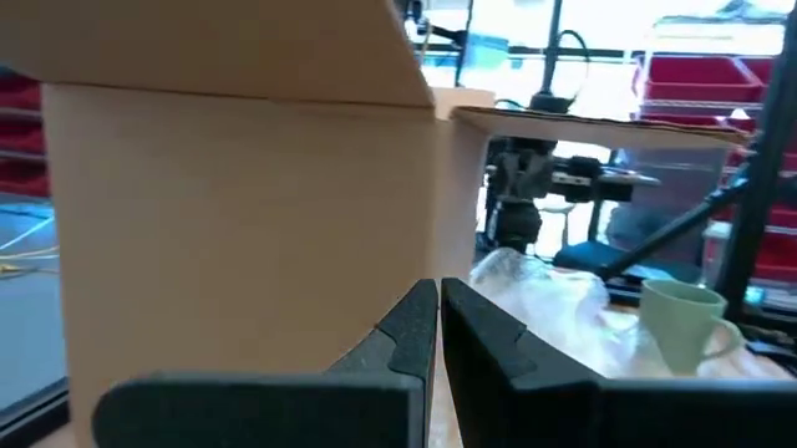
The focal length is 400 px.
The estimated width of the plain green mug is 0.093 m.
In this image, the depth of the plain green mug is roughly 0.476 m.
